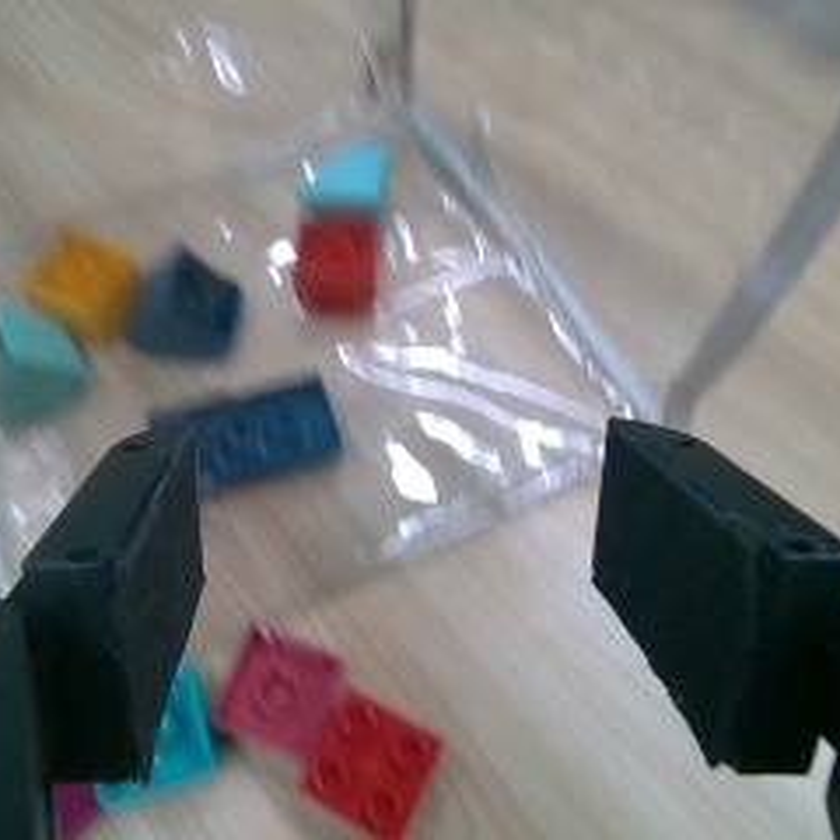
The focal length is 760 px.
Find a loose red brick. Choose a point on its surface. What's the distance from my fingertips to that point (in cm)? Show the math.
Where the fingertips would meet: pixel (394, 464), depth: about 11.2 cm
Loose red brick: pixel (376, 764), depth: about 21.0 cm
Forward = object depth - fingertip depth = 21.0 - 11.2 = 9.8 cm
Right of the fingertips: about 0.3 cm
Down from the fingertips: about 8.9 cm
Total distance = sqrt(forward^2 + right^2 + down^2) = sqrt(9.8^2 + 0.3^2 + 8.9^2) = 13.2 cm
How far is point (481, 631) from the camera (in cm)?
24.4
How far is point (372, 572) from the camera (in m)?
0.253
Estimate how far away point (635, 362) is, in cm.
29.1
